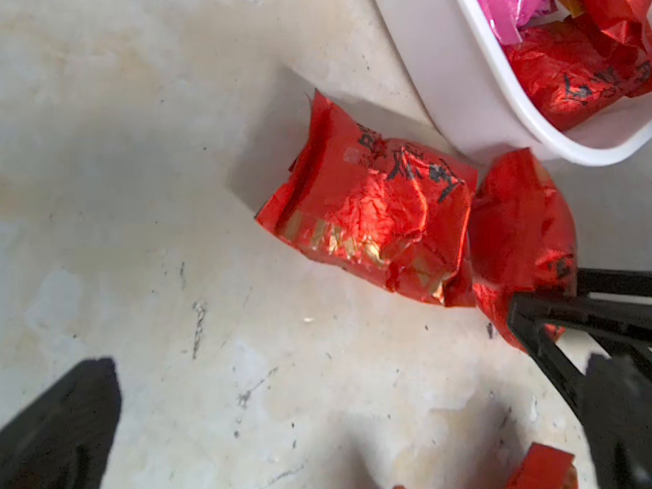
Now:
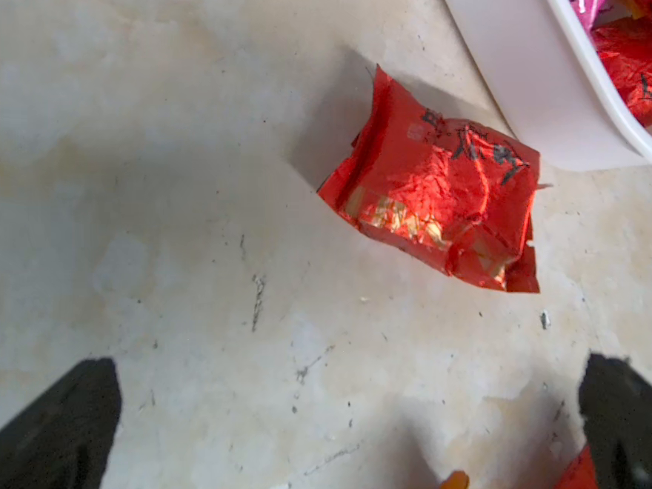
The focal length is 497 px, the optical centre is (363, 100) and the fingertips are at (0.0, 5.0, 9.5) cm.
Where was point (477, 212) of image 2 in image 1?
[417, 229]
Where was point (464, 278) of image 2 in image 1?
[407, 295]
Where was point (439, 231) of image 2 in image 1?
[377, 251]
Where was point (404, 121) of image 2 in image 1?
[341, 144]
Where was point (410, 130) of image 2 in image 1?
[346, 153]
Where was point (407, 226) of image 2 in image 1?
[345, 247]
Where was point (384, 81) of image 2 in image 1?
[322, 105]
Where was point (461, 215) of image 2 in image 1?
[400, 234]
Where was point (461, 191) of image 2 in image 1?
[399, 210]
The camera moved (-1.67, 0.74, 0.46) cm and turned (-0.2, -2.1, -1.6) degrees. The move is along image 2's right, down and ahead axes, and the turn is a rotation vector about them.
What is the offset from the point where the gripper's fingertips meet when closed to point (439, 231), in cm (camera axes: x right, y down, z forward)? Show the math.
Match in image 1: (377, 251)
Lens distortion: small
Without the rotation = (377, 251) rotated by (0.2, 2.1, 1.6) degrees = (391, 250)
Parallax in x = 391 - 439 = -48 px
Pixels from centre = 391 - 363 = 28 px
Depth = (focal length * move right - pixels from centre * move ahead) / parallax = (497 * (-1.67) - 28 * 0.46) / (-48) = (-829.99 - 12.88) / (-48) = -842.87 / (-48) = 17.6 cm
Right of the camera: about 2.7 cm
Down from the camera: about 4.3 cm
From the fingertips = (right, down, depth) - fingertips = (2.7, 4.3, 17.6) - (0.0, 5.0, 9.5) = (2.7, -0.7, 8.1) cm
Would the fingertips close on that exact spot? no
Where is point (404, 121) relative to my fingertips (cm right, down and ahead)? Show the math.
Match in image 1: (341, 144)
Lens distortion: small
Without the rotation = (341, 144) rotated by (0.2, 2.1, 1.6) degrees = (358, 142)
Parallax in x = 358 - 404 = -46 px
Pixels from centre = 358 - 363 = -5 px
Depth = (focal length * move right - pixels from centre * move ahead) / parallax = (497 * (-1.67) - (-5) * 0.46) / (-46) = (-829.99 - (-2.3)) / (-46) = -827.69 / (-46) = 18.0 cm
Right of the camera = (x - centre x) * depth / focal length = (404 - 363) * 18.0 / 497 = 1.5 cm
Down from the camera = (y - centre y) * depth / focal length = (121 - 100) * 18.0 / 497 = 0.8 cm
From the fingertips = (right, down, depth) - fingertips = (1.5, 0.8, 18.0) - (0.0, 5.0, 9.5) = (1.5, -4.2, 8.5) cm
Would the fingertips close on that exact spot? no
